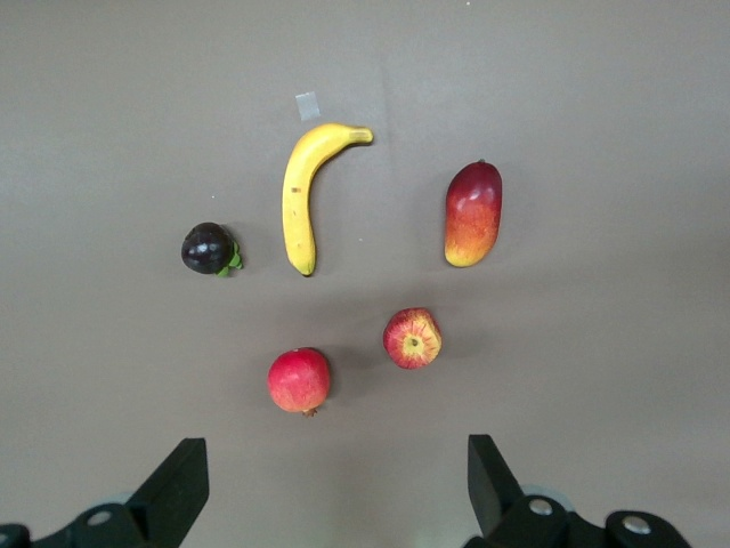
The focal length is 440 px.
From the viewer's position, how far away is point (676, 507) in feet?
1.981

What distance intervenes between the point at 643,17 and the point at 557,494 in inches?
23.86

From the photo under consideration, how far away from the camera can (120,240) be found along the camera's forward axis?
57.3 cm

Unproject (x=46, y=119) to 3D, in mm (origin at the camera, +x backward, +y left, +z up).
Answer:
(-547, 402, 199)

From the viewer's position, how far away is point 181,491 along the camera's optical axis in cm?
13.0

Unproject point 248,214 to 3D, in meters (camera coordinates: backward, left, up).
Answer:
(-0.558, 0.152, 0.082)

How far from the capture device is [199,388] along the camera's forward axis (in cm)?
60.9

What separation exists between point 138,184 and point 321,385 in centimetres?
34.3

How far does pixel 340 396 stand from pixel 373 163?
0.309 m

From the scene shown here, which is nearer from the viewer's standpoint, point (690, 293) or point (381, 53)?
point (381, 53)

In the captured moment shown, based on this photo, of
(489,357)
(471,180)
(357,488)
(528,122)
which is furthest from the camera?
(357,488)

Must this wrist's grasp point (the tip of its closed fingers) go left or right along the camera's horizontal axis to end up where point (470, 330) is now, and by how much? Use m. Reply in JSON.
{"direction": "right", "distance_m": 0.142}

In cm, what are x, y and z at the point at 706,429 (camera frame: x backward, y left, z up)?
(-57.9, -44.7, -19.9)

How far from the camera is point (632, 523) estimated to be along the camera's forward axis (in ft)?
0.316

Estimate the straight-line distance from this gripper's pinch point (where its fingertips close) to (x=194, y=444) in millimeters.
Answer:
52

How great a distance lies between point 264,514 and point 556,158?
0.628 m

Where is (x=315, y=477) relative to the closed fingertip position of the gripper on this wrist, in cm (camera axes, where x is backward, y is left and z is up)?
(-46.2, 6.5, -22.0)

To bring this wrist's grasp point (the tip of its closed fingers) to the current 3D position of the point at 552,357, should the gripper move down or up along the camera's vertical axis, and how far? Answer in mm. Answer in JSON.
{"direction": "down", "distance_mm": 40}

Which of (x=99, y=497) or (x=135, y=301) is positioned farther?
(x=99, y=497)

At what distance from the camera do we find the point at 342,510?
2.082 feet

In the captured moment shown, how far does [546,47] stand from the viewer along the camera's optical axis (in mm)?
501

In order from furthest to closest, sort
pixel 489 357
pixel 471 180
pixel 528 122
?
1. pixel 489 357
2. pixel 528 122
3. pixel 471 180

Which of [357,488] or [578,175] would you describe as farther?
[357,488]

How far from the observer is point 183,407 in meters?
0.616

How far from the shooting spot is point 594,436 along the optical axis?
1.935 feet

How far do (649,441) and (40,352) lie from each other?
0.842m

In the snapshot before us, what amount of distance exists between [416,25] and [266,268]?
13.44 inches
